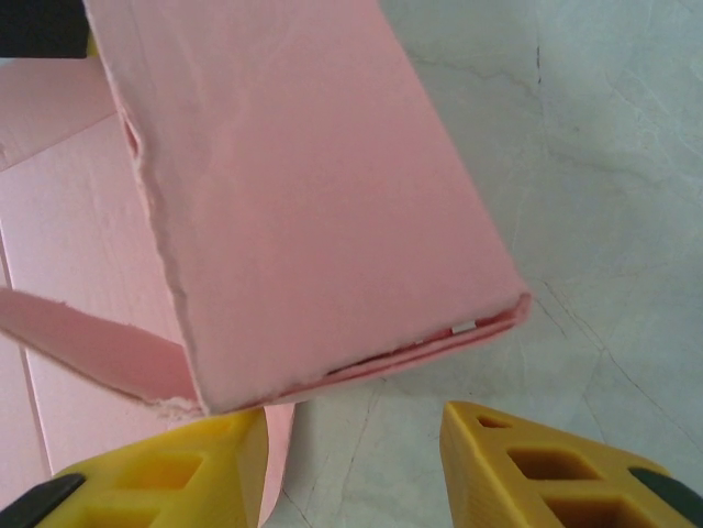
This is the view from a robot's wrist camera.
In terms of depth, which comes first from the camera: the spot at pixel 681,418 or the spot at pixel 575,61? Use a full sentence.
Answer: Of the spot at pixel 681,418 and the spot at pixel 575,61, the shallower in depth is the spot at pixel 681,418.
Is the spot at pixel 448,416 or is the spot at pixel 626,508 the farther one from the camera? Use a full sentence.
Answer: Of the spot at pixel 448,416 and the spot at pixel 626,508, the one sitting further away is the spot at pixel 448,416.
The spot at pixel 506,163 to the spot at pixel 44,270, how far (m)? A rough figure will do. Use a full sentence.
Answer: Taking depth into account, the spot at pixel 506,163 and the spot at pixel 44,270 are 0.20m apart.
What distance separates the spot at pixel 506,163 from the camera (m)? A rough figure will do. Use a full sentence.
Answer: From where the picture was taken, the spot at pixel 506,163 is about 0.17m away.
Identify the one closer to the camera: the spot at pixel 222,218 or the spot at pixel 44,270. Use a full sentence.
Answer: Comparing how far the spot at pixel 222,218 and the spot at pixel 44,270 are from the camera, the nearer is the spot at pixel 222,218.
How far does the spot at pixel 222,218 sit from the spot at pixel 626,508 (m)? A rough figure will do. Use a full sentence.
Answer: A straight line from the spot at pixel 626,508 to the spot at pixel 222,218 would be 0.10m long.
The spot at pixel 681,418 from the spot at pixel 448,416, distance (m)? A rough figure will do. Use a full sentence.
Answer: The spot at pixel 448,416 lies at a distance from the spot at pixel 681,418 of about 0.11m.
